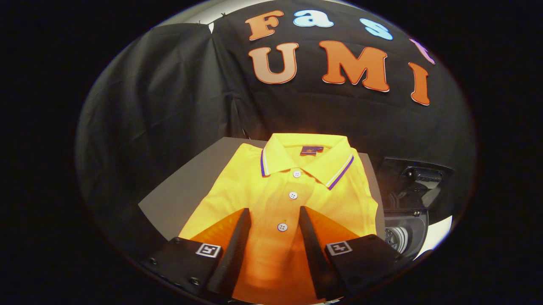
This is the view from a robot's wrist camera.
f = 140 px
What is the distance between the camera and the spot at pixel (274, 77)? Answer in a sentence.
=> The depth of the spot at pixel (274, 77) is 0.705 m.
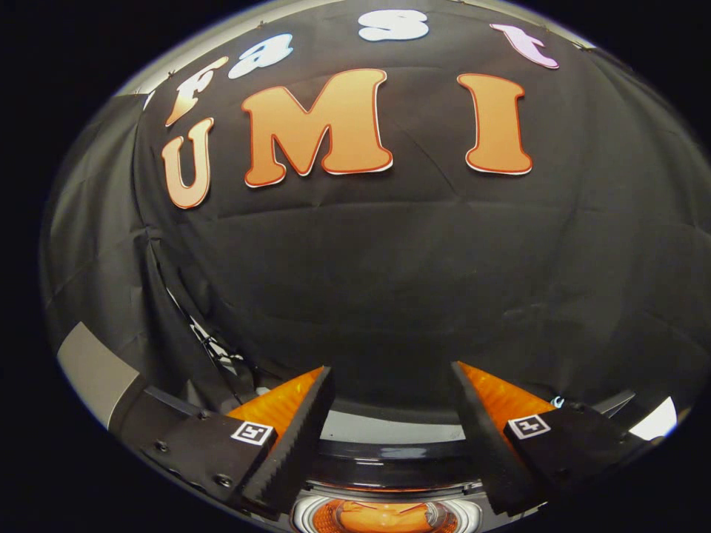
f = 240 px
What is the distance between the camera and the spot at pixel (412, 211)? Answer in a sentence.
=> The depth of the spot at pixel (412, 211) is 0.494 m.
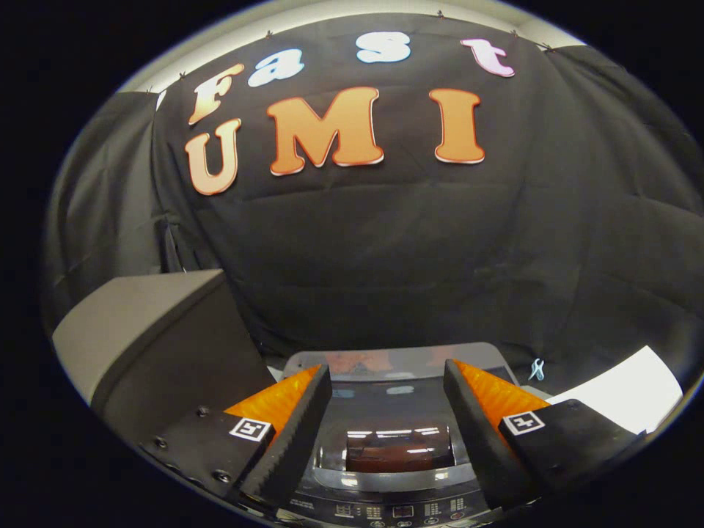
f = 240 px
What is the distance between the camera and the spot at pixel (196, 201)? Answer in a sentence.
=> The depth of the spot at pixel (196, 201) is 0.844 m.
